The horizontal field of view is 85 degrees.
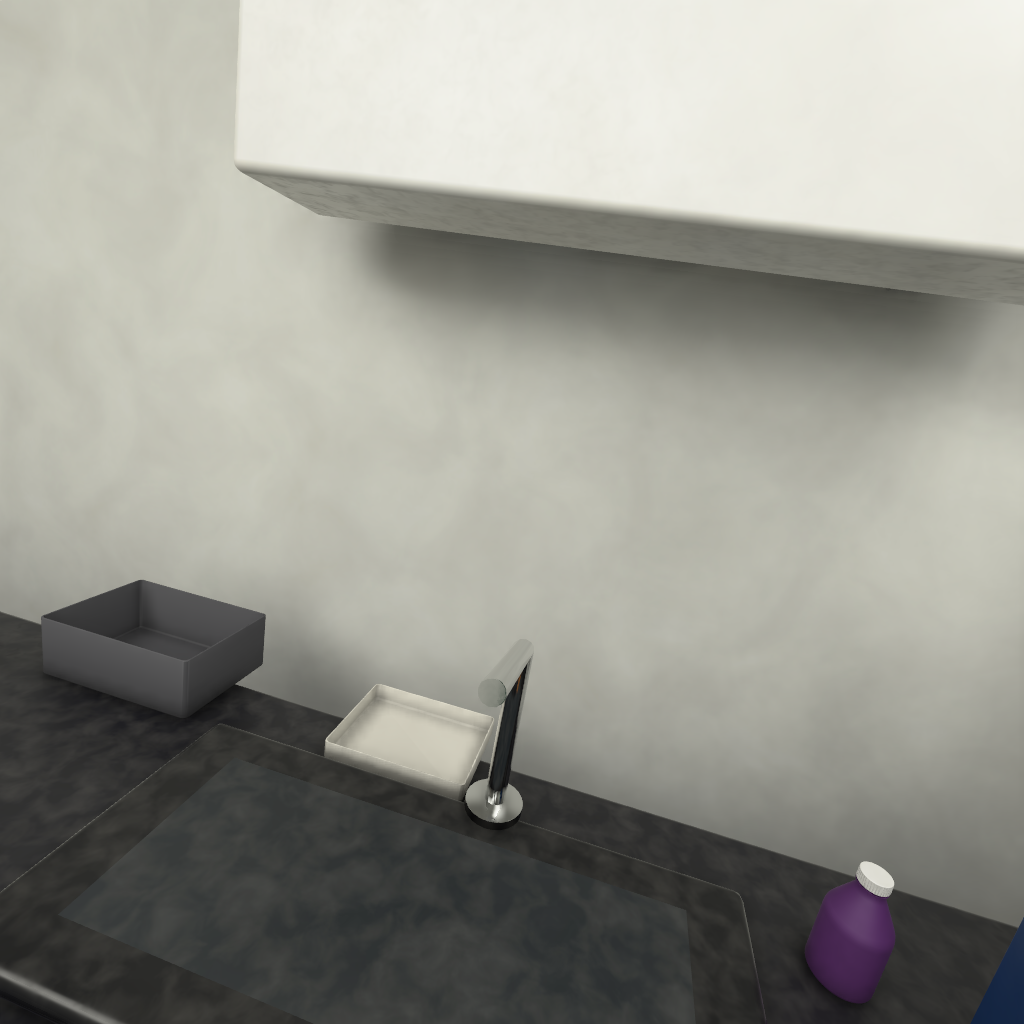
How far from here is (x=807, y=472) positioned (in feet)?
4.41

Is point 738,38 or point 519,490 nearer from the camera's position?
point 738,38

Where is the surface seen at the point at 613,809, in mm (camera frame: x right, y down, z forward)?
(192, 564, 1050)

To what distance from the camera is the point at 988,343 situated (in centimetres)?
121.1

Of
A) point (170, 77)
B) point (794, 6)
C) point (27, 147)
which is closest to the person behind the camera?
point (794, 6)

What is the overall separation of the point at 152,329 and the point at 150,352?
0.07 m

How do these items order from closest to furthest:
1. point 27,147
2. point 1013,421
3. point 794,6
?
1. point 794,6
2. point 1013,421
3. point 27,147

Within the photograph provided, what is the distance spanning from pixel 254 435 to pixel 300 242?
1.855 feet

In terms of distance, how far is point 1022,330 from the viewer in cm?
119.2

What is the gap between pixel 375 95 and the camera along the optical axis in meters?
0.96

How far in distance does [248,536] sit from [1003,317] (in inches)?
80.06

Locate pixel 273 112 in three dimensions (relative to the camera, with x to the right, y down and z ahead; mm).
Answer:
(-435, -729, 1011)

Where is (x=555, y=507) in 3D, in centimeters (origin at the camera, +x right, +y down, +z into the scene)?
(11.8, -1.2, 150.5)

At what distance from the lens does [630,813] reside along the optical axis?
1.05 meters

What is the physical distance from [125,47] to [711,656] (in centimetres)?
230.1

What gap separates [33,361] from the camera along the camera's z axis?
5.906ft

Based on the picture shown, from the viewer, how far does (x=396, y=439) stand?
1570 mm

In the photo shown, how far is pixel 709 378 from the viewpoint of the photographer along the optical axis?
53.24 inches

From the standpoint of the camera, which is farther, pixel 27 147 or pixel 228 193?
pixel 27 147

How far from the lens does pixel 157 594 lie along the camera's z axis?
52.74 inches

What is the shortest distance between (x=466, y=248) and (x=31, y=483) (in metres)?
1.71

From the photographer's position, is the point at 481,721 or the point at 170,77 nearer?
the point at 481,721

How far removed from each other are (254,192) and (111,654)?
1.23 meters
